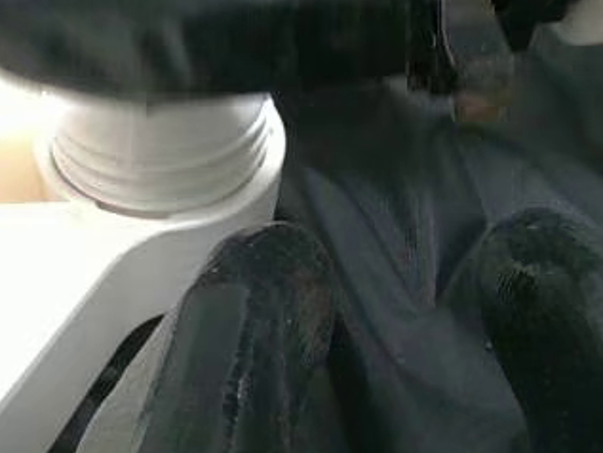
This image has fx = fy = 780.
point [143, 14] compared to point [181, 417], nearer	point [181, 417]
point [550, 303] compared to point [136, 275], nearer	point [550, 303]
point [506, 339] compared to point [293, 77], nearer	point [506, 339]
